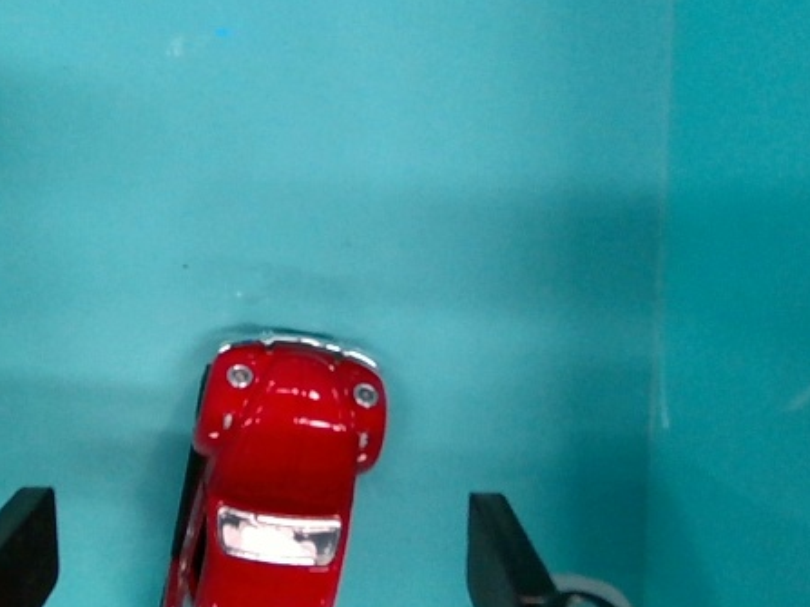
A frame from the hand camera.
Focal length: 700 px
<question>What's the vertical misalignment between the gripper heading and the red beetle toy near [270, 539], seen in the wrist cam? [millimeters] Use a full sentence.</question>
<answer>The gripper's vertical error to the red beetle toy near [270, 539], expressed in its own frame, is 7 mm down.</answer>
